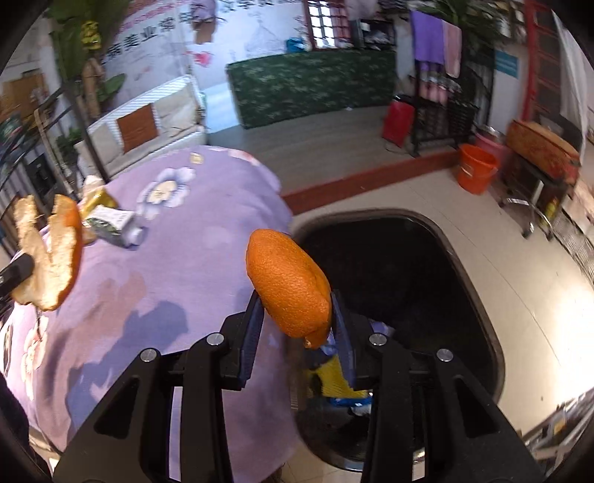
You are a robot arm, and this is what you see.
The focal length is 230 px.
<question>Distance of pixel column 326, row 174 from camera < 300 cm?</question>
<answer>yes</answer>
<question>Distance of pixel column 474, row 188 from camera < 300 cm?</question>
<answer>yes</answer>
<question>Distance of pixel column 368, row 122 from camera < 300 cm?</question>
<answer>yes</answer>
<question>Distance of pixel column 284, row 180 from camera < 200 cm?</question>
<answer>yes</answer>
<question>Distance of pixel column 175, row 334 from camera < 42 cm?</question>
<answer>yes</answer>
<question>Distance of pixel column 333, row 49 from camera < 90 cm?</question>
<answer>no</answer>
